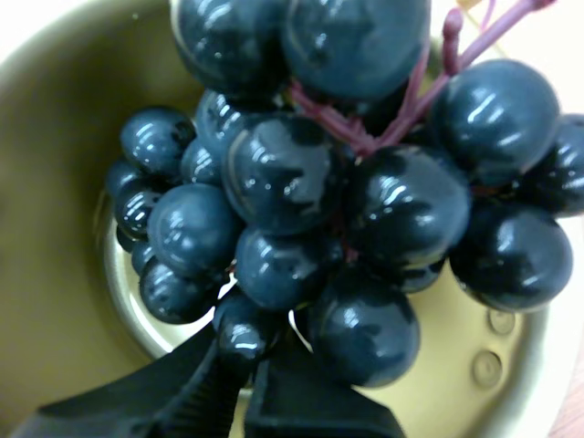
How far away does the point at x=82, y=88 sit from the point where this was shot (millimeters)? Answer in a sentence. Along the camera's viewing axis, the point at x=82, y=88 is 95 mm out.
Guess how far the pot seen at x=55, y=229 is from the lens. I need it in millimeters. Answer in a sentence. Along the camera's viewing axis, the pot seen at x=55, y=229 is 116 mm out.
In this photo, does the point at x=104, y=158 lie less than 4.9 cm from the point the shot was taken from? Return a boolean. false
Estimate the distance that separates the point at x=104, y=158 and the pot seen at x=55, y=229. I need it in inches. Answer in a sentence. The direct distance between the point at x=104, y=158 and the pot seen at x=55, y=229 works out to 1.1 in.
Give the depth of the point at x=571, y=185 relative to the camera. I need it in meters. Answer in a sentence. Looking through the camera, the point at x=571, y=185 is about 0.066 m away.
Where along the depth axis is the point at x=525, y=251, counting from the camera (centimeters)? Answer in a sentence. From the viewpoint of this photo, the point at x=525, y=251 is 6.4 cm away.
